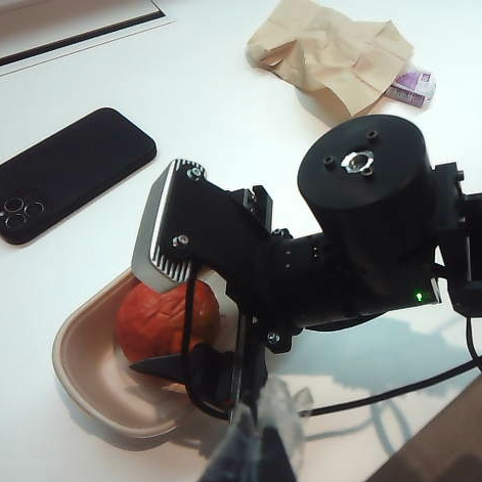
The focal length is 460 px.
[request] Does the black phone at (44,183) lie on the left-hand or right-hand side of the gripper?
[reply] Left.
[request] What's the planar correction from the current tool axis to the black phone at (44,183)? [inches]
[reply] 9.1 in left, 3.1 in down.
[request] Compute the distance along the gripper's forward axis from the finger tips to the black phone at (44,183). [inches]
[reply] 13.4 in.
